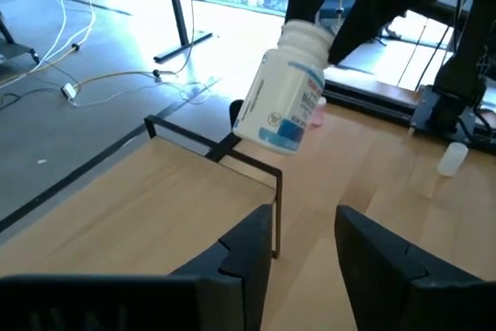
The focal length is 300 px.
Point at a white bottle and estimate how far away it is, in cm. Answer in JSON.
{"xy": [272, 122], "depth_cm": 19.7}
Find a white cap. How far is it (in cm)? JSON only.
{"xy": [454, 156], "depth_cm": 54.9}
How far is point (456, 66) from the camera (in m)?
0.559
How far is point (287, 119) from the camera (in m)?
0.200
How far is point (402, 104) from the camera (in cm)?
73.0
